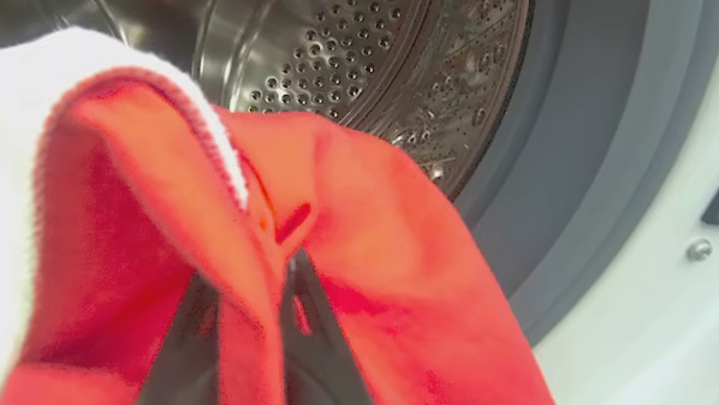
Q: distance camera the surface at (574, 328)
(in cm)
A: Close to 23.4 cm.
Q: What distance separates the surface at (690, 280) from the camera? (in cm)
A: The camera is 23.5 cm from the surface at (690, 280).
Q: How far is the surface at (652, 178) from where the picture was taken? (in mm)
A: The depth is 202 mm.
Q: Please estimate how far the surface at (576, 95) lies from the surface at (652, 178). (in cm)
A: They're about 3.5 cm apart.
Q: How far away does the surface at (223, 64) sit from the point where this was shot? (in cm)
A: It's roughly 45.4 cm from the lens.
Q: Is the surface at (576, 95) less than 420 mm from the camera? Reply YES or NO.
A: YES
